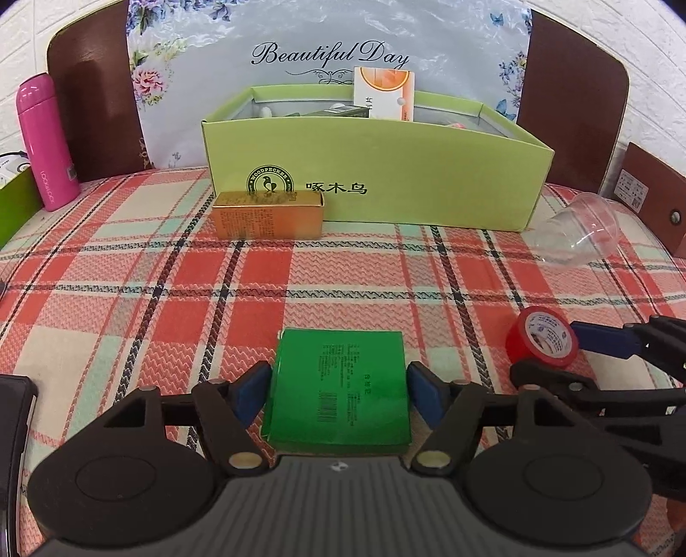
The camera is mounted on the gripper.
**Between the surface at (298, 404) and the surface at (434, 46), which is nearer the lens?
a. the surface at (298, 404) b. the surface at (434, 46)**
a

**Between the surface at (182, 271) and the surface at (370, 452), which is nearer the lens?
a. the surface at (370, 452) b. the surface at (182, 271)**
a

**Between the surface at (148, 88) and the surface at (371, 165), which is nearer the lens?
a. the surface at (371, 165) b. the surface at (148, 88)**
a

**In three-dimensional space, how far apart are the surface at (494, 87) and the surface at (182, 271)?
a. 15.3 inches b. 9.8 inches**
a

